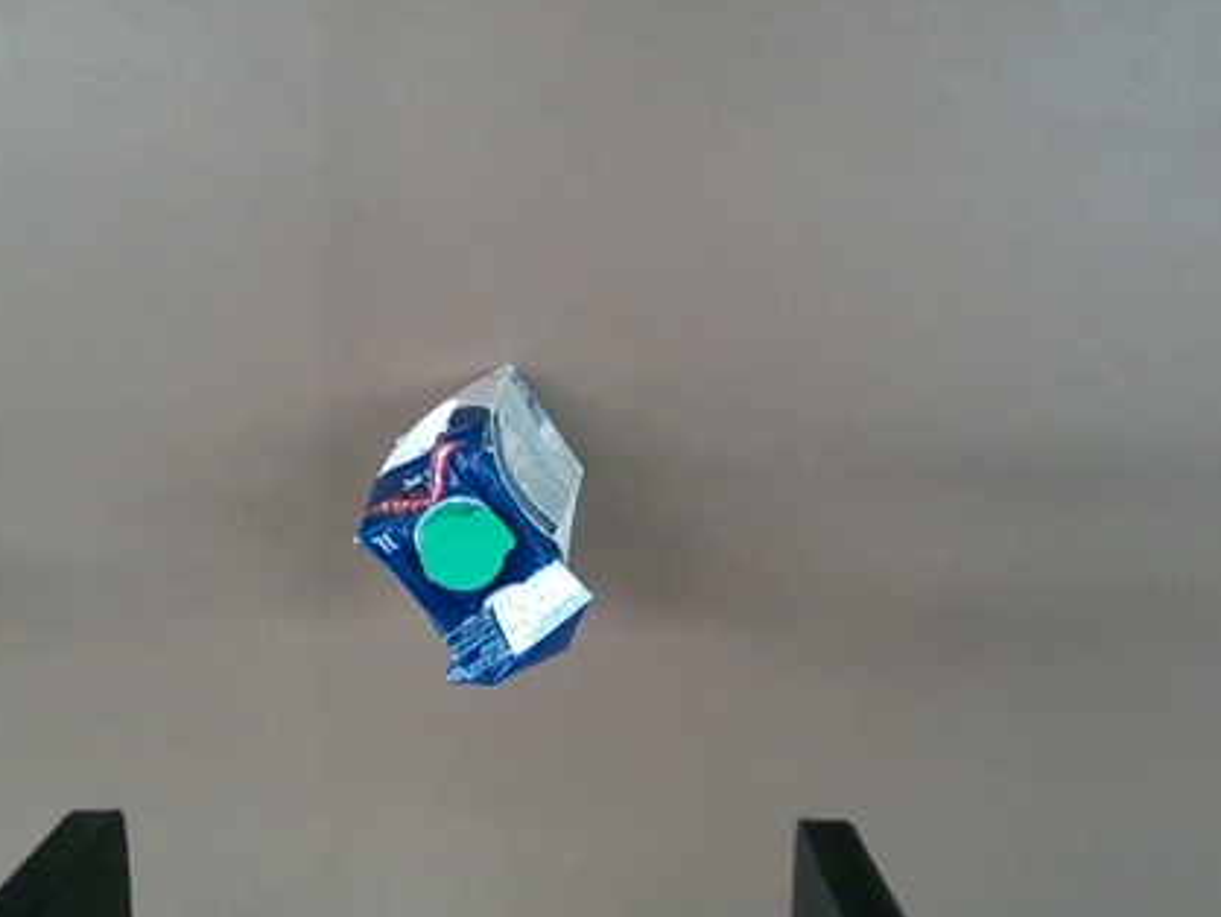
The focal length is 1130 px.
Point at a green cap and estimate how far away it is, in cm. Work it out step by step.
Pixel: (465, 541)
Endpoints: (427, 512), (491, 576)
Span in pixels = √((491 − 427)² + (576 − 512)²) = 91 px
Physical span ≈ 3.2 cm
Depth = focal length × physical span ÷ span in pixels = 1130 × 3.2 ÷ 91 = 39.7 cm
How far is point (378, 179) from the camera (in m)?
0.566
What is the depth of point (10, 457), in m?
0.598
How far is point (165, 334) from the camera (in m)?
0.583
